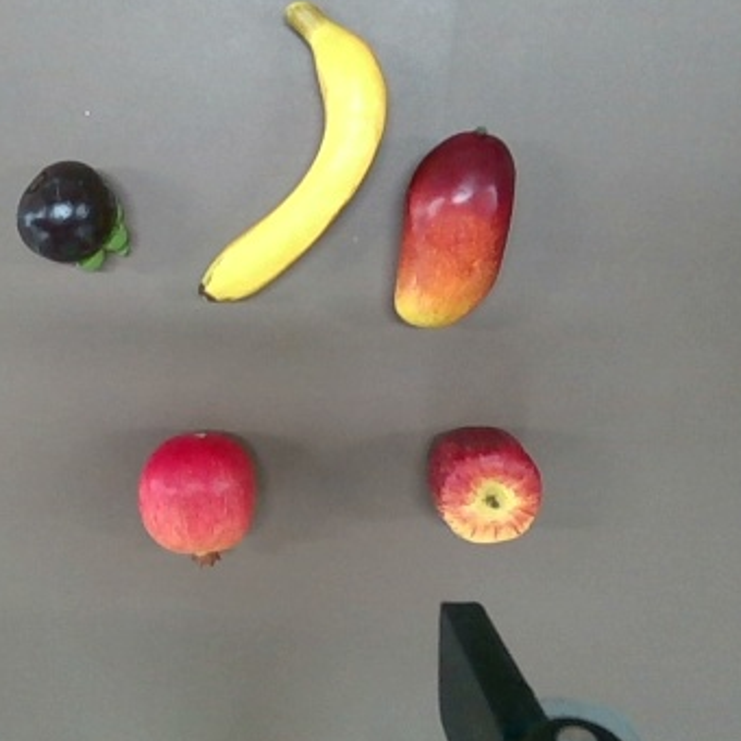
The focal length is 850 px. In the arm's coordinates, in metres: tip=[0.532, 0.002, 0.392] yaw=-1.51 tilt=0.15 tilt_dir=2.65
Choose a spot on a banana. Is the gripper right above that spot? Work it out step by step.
Banana: at (277, 240)
Where the gripper would land: (278, 277)
Offset right in the image ≈ 0.000 m
Offset up in the image ≈ 0.024 m
Image right, in the arm's axes = (cos(yaw), sin(yaw)) = (cos(-1.51), sin(-1.51)) = (0.061, -0.998)
Image up, in the arm's axes = (-sin(yaw), cos(yaw)) = (0.998, 0.061)
Move = offset right × image right + offset up × image up = 0.000 × (0.061, -0.998) + 0.024 × (0.998, 0.061) = (0.024, 0.001) m
New position = tip + move = (0.532, 0.002) + (0.024, 0.001) = (0.556, 0.003) m
Length of the move = √(0.024² + 0.001²) = 0.024 m
Lined up (within 0.02 m)? 0.024 ≥ 0.02, so no
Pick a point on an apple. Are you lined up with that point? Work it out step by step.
Apple: at (482, 471)
Where the gripper would land: (278, 277)
Offset right in the image ≈ 0.124 m
Offset up in the image ≈ -0.114 m
Image right, in the arm's axes = (cos(yaw), sin(yaw)) = (cos(-1.51), sin(-1.51)) = (0.061, -0.998)
Image up, in the arm's axes = (-sin(yaw), cos(yaw)) = (0.998, 0.061)
Move = offset right × image right + offset up × image up = 0.124 × (0.061, -0.998) + (-0.114) × (0.998, 0.061) = (-0.106, -0.131) m
New position = tip + move = (0.532, 0.002) + (-0.106, -0.131) = (0.426, -0.129) m
Length of the move = √((-0.106)² + (-0.131)²) = 0.169 m
Lined up (within 0.02 m)? 0.169 ≥ 0.02, so no
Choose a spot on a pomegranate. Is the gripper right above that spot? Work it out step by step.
Pomegranate: at (201, 476)
Where the gripper would land: (278, 277)
Offset right in the image ≈ -0.047 m
Offset up in the image ≈ -0.118 m
Image right, in the arm's axes = (cos(yaw), sin(yaw)) = (cos(-1.51), sin(-1.51)) = (0.061, -0.998)
Image up, in the arm's axes = (-sin(yaw), cos(yaw)) = (0.998, 0.061)
Move = offset right × image right + offset up × image up = -0.047 × (0.061, -0.998) + (-0.118) × (0.998, 0.061) = (-0.121, 0.040) m
New position = tip + move = (0.532, 0.002) + (-0.121, 0.040) = (0.411, 0.042) m
Length of the move = √((-0.121)² + 0.040²) = 0.127 m
Lined up (within 0.02 m)? 0.127 ≥ 0.02, so no
